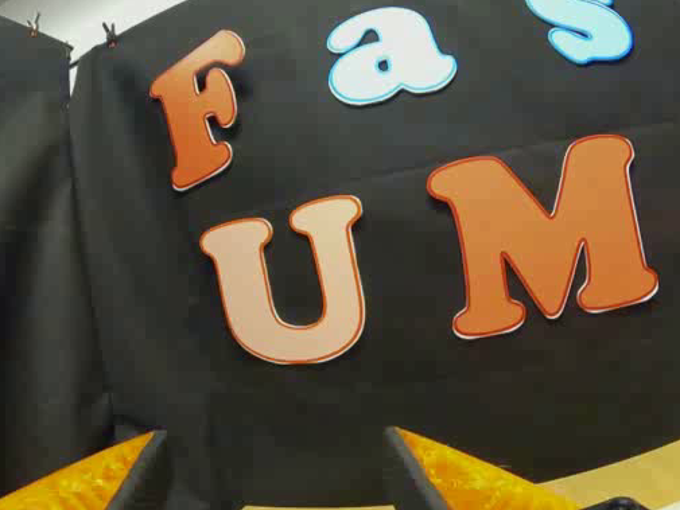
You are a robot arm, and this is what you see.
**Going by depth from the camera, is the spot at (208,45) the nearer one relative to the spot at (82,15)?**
Yes

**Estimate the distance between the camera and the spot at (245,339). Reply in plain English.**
Maybe 70.8 cm.

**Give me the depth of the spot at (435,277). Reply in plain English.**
About 64.1 cm.

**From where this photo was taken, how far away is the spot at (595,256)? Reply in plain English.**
Approximately 56.9 cm.

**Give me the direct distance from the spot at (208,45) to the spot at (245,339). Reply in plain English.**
That's roughly 69.8 cm.

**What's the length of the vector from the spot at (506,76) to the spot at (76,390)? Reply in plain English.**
My estimate is 99.2 cm.

